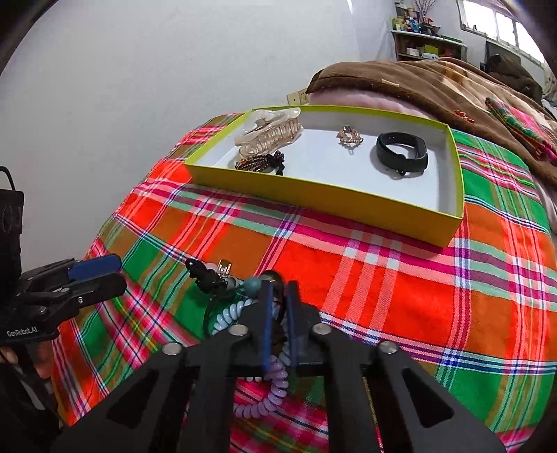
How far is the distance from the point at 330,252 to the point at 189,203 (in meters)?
0.167

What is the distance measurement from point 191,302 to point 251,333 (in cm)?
9.2

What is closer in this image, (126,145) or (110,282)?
(110,282)

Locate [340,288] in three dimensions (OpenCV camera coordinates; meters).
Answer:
(0.040, 0.034, 0.128)

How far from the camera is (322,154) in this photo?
0.721ft

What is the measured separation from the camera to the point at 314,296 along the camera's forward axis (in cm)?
13.0

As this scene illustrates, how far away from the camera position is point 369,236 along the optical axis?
14.5 centimetres

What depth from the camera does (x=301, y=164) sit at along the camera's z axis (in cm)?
21.7

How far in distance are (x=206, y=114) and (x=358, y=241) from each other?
96.2cm

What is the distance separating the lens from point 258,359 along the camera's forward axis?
66 millimetres

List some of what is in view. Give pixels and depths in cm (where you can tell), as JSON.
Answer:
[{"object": "coiled pastel band", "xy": [268, 386]}, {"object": "yellow tray", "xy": [312, 199], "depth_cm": 16.2}, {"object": "plaid bedspread", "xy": [383, 279], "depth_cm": 12.3}]

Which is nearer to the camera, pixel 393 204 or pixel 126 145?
pixel 393 204

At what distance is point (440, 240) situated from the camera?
11.7 cm

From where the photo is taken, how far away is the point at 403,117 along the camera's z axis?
18.8 cm

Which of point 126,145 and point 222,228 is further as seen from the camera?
point 126,145

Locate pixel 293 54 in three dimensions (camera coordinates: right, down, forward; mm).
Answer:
(95, -994, 880)

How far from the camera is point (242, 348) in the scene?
0.072 meters

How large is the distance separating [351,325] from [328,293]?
2.6cm
